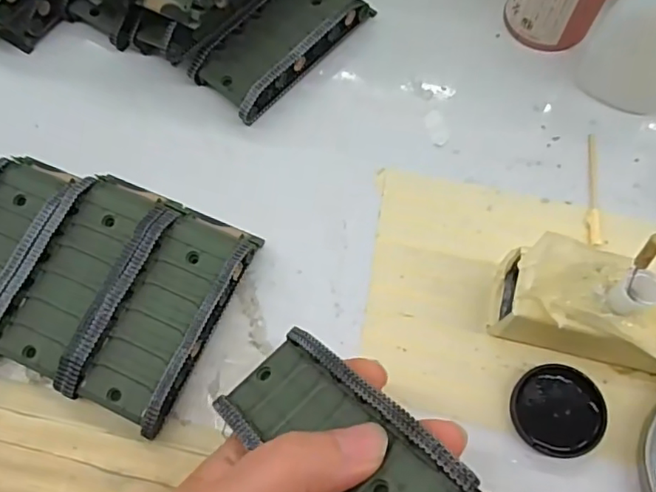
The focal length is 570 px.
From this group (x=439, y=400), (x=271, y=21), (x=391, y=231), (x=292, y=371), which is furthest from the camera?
(x=271, y=21)

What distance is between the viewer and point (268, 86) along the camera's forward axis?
11.24 inches

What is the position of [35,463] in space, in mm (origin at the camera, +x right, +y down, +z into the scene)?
(-118, 88, 223)

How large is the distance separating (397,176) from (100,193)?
0.462 feet

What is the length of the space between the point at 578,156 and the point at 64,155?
0.255 metres

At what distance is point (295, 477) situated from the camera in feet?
0.510

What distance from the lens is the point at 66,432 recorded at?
0.746ft

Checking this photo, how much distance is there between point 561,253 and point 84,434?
203 mm

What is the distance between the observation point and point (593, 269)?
0.744 ft

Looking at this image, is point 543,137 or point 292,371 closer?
point 292,371

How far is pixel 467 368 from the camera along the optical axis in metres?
0.244

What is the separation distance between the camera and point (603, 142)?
0.287 metres

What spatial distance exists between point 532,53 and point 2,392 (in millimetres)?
303

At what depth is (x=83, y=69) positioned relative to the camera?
312 millimetres

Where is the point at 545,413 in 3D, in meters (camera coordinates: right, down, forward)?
(0.088, 0.068, 0.234)

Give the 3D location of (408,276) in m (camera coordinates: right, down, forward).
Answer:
(0.036, 0.014, 0.260)

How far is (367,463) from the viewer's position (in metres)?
0.164

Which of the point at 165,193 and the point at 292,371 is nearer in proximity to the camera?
the point at 292,371

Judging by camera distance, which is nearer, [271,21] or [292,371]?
[292,371]

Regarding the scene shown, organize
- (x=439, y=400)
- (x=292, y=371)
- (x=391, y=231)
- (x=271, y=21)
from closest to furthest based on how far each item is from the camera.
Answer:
(x=292, y=371)
(x=439, y=400)
(x=391, y=231)
(x=271, y=21)

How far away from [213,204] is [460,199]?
11.8cm

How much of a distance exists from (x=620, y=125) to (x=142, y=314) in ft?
0.801

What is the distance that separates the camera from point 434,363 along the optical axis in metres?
0.246
